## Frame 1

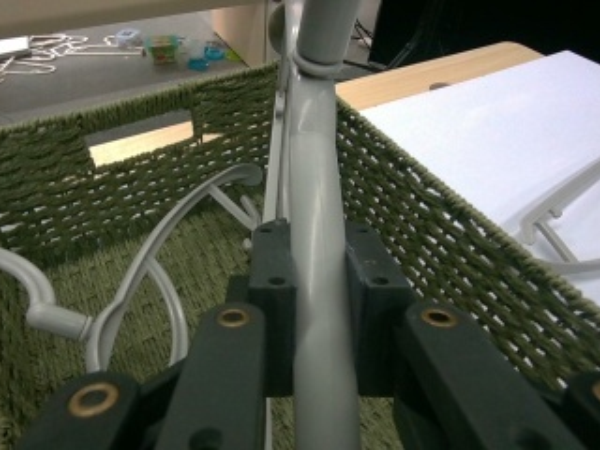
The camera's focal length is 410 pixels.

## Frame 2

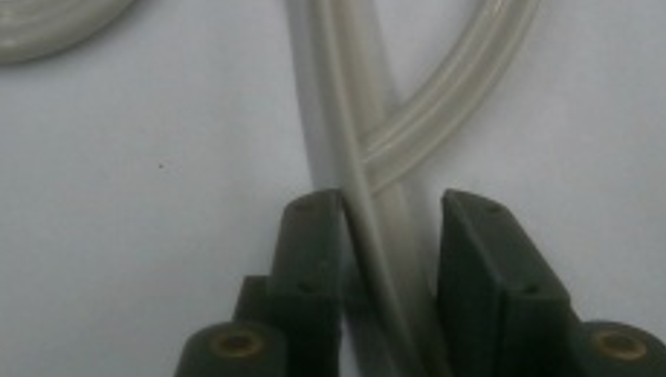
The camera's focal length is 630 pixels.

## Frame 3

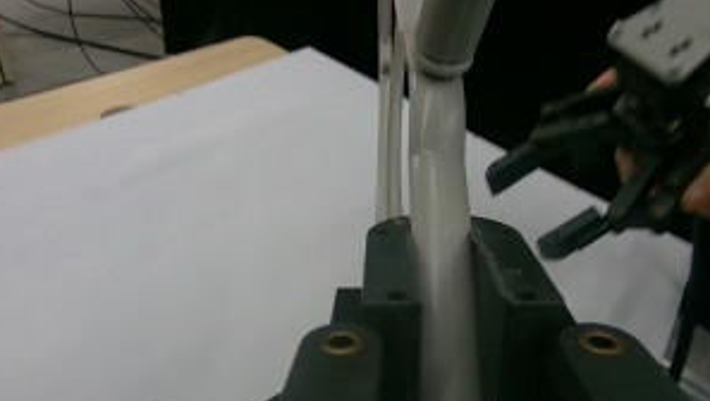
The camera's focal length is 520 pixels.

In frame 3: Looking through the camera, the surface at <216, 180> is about 45.2 cm away.
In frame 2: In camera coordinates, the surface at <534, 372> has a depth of 7.1 cm.
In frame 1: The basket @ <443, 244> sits 25.4 cm from the camera.
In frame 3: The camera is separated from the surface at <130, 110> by 50.5 cm.
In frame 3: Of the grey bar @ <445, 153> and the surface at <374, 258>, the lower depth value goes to the surface at <374, 258>.
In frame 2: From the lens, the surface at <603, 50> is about 10.5 cm away.
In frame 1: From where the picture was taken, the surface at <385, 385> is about 8.3 cm away.
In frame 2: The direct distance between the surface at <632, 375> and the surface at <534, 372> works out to 1.1 cm.
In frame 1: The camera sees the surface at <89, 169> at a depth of 29.4 cm.
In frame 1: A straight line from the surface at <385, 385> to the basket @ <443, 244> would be 18.7 cm long.
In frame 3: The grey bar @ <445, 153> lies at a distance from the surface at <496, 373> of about 6.0 cm.
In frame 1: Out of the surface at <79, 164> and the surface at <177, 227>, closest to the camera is the surface at <79, 164>.
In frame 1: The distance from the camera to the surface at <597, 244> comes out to 39.2 cm.
